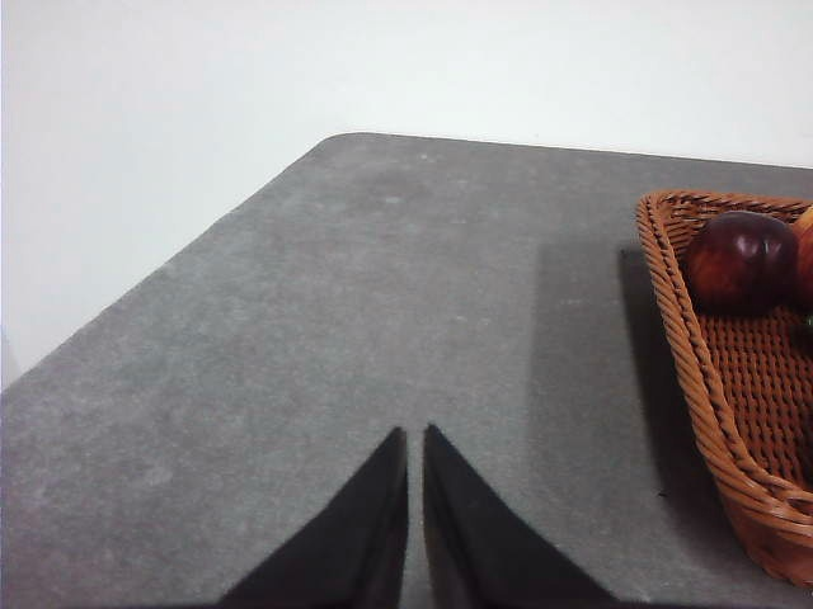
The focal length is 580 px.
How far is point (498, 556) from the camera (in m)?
0.075
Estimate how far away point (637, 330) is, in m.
0.369
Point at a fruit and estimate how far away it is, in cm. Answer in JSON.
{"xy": [741, 256], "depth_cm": 33.5}
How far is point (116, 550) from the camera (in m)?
0.227
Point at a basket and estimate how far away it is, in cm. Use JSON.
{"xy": [743, 367], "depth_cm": 32.3}
